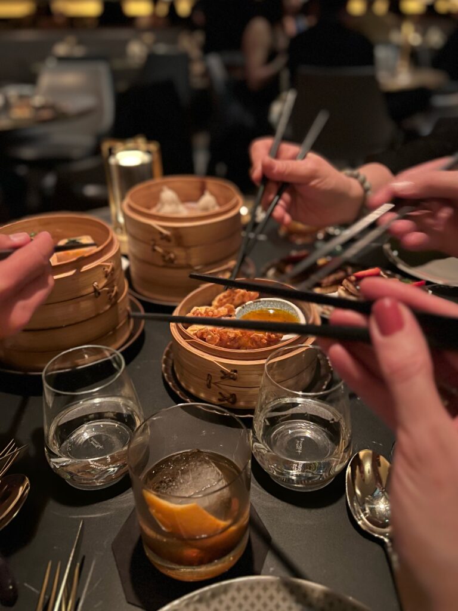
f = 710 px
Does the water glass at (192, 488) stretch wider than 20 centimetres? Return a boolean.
False

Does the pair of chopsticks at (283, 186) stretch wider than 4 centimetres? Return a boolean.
False

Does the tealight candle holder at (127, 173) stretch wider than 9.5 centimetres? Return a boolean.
False

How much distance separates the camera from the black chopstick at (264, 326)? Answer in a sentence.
In this image, the depth of the black chopstick at (264, 326) is roughly 43.8 centimetres.

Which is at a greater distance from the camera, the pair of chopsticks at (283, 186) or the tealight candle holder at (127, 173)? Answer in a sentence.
For the pair of chopsticks at (283, 186) versus the tealight candle holder at (127, 173), the deeper object is the tealight candle holder.

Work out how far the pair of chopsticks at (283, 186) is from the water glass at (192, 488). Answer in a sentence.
The water glass at (192, 488) lies at a distance from the pair of chopsticks at (283, 186) of about 33.5 centimetres.

